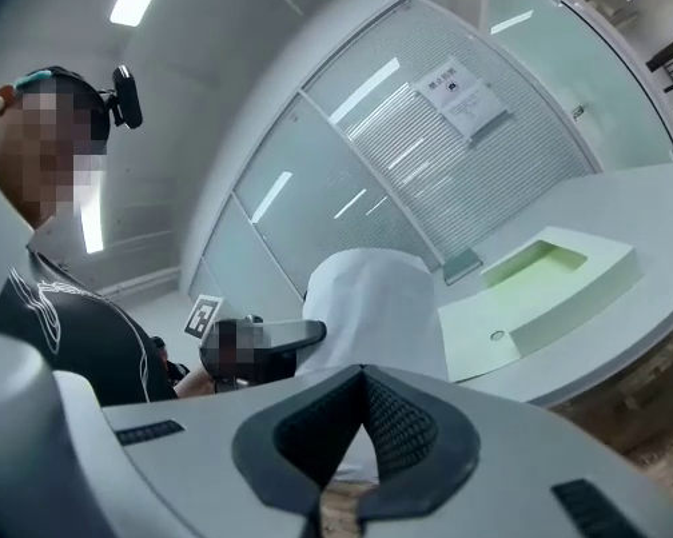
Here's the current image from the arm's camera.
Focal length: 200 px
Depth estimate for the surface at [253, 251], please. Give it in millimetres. Approximately 1854 mm.
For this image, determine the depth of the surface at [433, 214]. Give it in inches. Roughly 41.5 in.
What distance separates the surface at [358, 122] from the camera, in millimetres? 1122 mm, roughly.
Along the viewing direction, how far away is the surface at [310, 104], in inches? About 49.0 in from the camera.
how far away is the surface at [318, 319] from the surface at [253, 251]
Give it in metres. Best guess: 1.800 m.
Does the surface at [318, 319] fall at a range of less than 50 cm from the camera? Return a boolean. True
